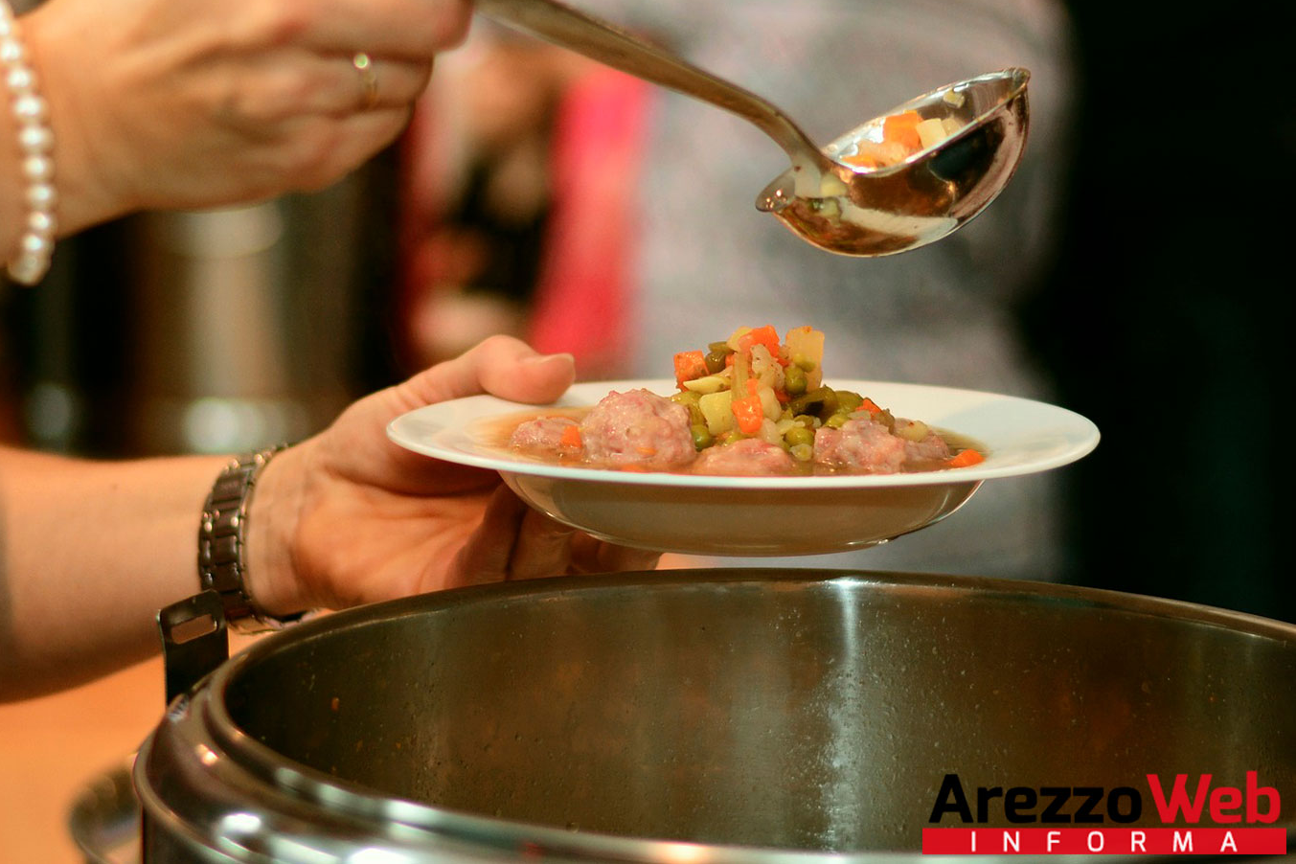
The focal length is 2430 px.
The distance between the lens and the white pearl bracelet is 64.2 cm.
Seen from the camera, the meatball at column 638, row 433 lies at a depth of 79.5 cm.
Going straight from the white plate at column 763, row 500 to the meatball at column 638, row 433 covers 6.8 cm.
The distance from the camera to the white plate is 73.8 cm.
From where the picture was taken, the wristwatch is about 90.7 cm away.
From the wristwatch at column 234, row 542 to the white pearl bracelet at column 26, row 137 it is 30.0 cm.
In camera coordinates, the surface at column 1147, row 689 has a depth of 73.9 cm.
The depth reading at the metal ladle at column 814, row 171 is 84.6 cm.
